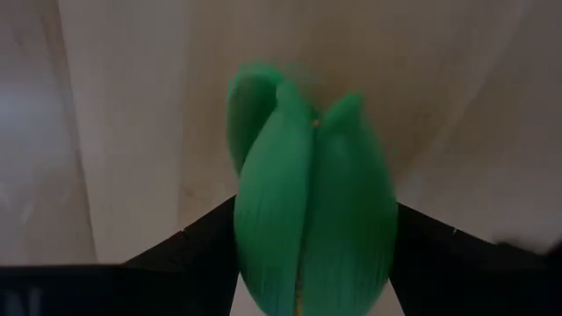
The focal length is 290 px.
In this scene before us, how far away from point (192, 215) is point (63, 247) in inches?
3.52

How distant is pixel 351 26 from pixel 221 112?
5.4 centimetres

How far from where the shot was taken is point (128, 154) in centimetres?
12.2

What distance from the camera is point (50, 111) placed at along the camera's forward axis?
117 millimetres

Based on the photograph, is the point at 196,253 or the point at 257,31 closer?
the point at 196,253

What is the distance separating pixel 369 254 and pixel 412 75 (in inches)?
2.28

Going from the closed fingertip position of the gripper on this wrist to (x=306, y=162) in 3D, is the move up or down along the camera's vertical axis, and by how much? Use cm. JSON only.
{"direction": "up", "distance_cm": 1.9}

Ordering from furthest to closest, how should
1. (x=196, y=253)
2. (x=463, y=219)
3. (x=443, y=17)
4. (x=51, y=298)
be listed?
(x=463, y=219) → (x=443, y=17) → (x=196, y=253) → (x=51, y=298)

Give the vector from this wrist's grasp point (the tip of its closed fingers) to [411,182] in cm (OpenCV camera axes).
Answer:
(4.0, -1.1, 0.1)

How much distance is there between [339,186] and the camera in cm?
7.4

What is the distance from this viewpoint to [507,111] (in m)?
0.093

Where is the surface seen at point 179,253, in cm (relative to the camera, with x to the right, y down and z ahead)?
(-2.3, 2.0, 6.2)

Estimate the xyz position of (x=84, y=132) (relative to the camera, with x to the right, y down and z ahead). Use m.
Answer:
(-0.085, -0.012, 0.120)

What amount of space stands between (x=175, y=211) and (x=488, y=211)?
13.5 centimetres

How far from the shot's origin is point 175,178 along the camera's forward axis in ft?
0.411

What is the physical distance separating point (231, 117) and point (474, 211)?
0.338ft

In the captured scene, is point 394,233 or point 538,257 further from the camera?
point 538,257

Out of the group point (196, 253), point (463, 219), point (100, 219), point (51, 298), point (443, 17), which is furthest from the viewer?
point (100, 219)

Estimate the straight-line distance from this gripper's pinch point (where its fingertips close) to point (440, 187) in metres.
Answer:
0.052

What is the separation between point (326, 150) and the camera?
7.3cm

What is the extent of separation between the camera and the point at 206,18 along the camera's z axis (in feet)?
0.301

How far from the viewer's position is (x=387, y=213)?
0.261 ft

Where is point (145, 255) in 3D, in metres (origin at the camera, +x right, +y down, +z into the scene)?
(-0.030, 0.021, 0.062)

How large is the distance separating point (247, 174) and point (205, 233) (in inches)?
0.76

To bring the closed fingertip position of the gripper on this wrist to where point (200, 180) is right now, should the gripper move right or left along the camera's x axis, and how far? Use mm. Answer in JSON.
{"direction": "left", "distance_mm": 46}

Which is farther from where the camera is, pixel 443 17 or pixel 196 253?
pixel 443 17

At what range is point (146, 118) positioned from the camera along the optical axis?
113 millimetres
